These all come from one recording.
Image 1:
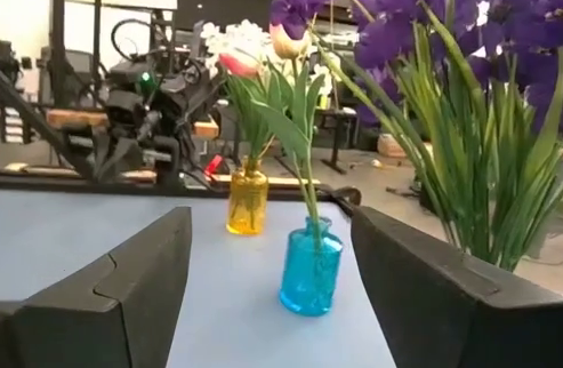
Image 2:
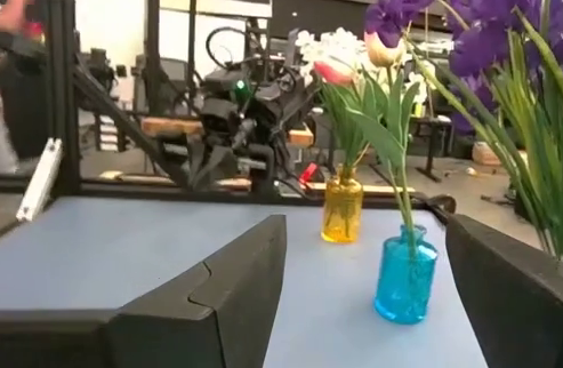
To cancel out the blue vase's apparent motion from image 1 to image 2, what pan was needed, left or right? right
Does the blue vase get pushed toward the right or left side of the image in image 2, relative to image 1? right
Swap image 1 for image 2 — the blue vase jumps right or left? right
